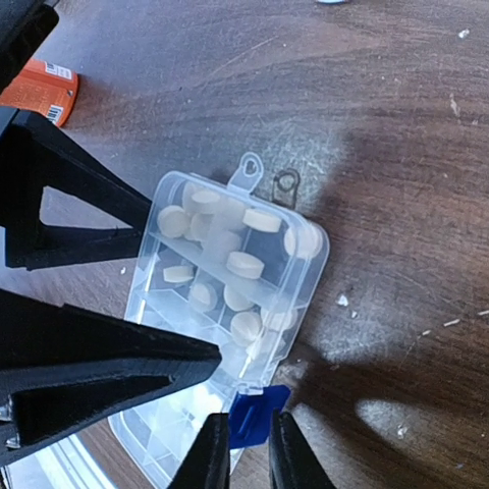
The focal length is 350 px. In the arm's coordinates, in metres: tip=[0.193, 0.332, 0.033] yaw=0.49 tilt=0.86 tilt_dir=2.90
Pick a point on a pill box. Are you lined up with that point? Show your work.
Pill box: pixel (158, 432)
Going straight down, the gripper lands at: (251, 425)
Offset right in the picture ≈ -0.054 m
Offset up in the picture ≈ -0.021 m
Picture right, in the arm's axes = (cos(yaw), sin(yaw)) = (cos(0.49), sin(0.49)) = (0.882, 0.471)
Picture up, in the arm's axes = (-sin(yaw), cos(yaw)) = (-0.471, 0.882)
Move = offset right · picture right + offset up · picture up = -0.054 · (0.882, 0.471) + (-0.021) · (-0.471, 0.882) = (-0.038, -0.044) m
New position = tip + move = (0.193, 0.332) + (-0.038, -0.044) = (0.155, 0.288) m
Length of the move = √((-0.038)² + (-0.044)²) = 0.058 m
Lined up (within 0.02 m)? 0.058 ≥ 0.02, so no
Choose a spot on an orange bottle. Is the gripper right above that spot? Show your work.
Orange bottle: pixel (45, 89)
Going straight down, the gripper lands at: (251, 425)
Offset right in the picture ≈ -0.187 m
Offset up in the picture ≈ 0.189 m
Picture right, in the arm's axes = (cos(yaw), sin(yaw)) = (cos(0.49), sin(0.49)) = (0.882, 0.471)
Picture up, in the arm's axes = (-sin(yaw), cos(yaw)) = (-0.471, 0.882)
Move = offset right · picture right + offset up · picture up = -0.187 · (0.882, 0.471) + 0.189 · (-0.471, 0.882) = (-0.254, 0.079) m
New position = tip + move = (0.193, 0.332) + (-0.254, 0.079) = (-0.061, 0.411) m
Length of the move = √((-0.254)² + 0.079²) = 0.266 m
Lined up (within 0.02 m)? 0.266 ≥ 0.02, so no
